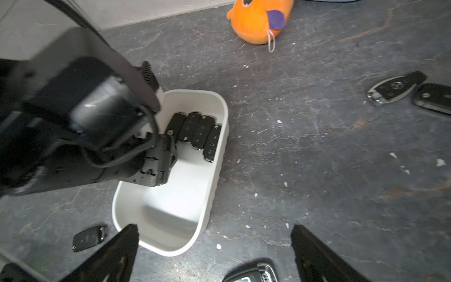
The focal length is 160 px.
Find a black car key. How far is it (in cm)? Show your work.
Position in the image: (393, 88)
Endpoints: (394, 77), (400, 99)
Apparent size = √((400 - 394)² + (99 - 77)²) = 23 px
Actual size ≈ 3.5 cm
Depth = focal length · actual size / apparent size = 160 · 3.5 / 23 = 24.3 cm
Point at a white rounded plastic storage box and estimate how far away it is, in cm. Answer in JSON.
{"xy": [169, 209], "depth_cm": 29.3}
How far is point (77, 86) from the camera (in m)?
0.092
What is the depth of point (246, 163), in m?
0.284
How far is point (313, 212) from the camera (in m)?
0.232
